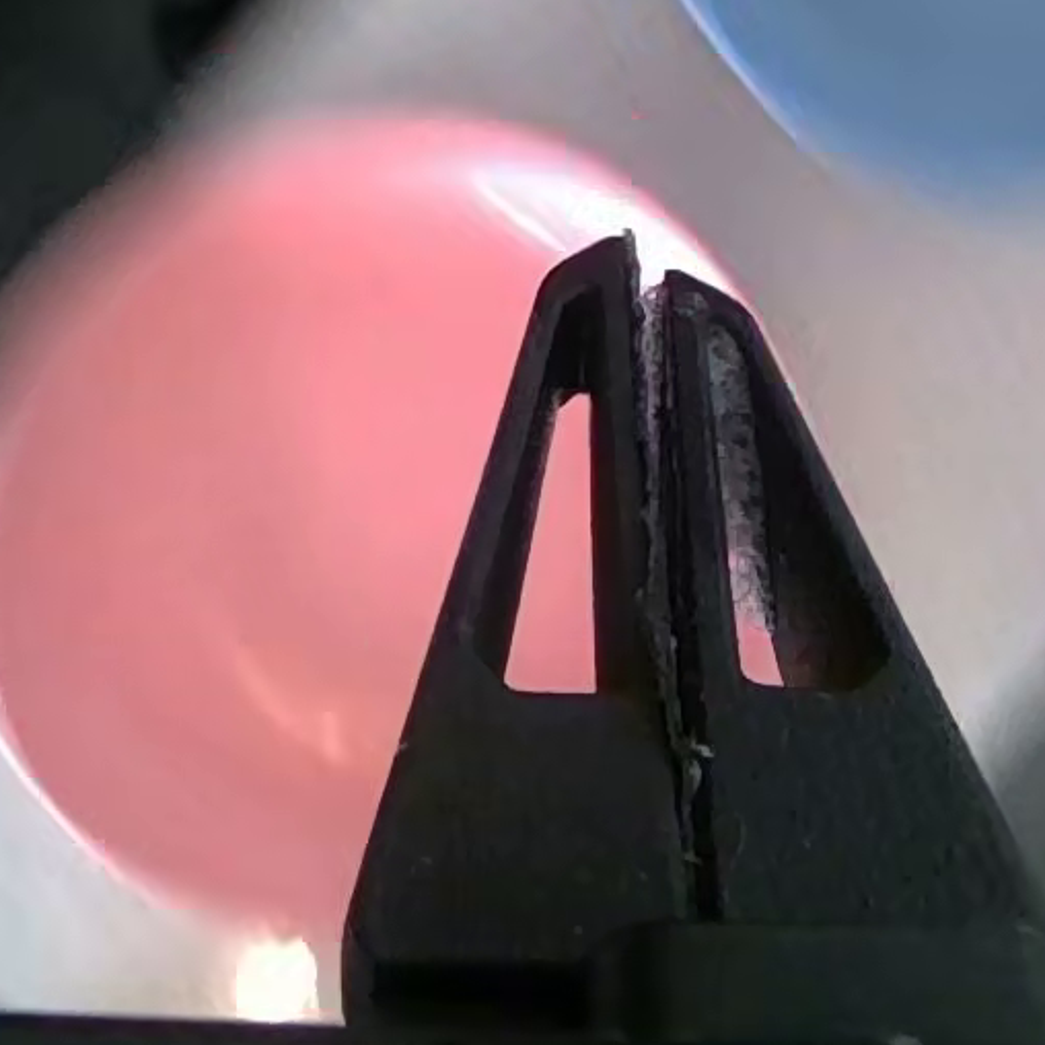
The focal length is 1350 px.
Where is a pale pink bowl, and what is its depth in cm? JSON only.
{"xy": [239, 371], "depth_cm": 32.5}
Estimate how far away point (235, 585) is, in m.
0.34
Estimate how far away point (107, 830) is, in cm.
34.6
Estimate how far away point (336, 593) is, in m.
0.34
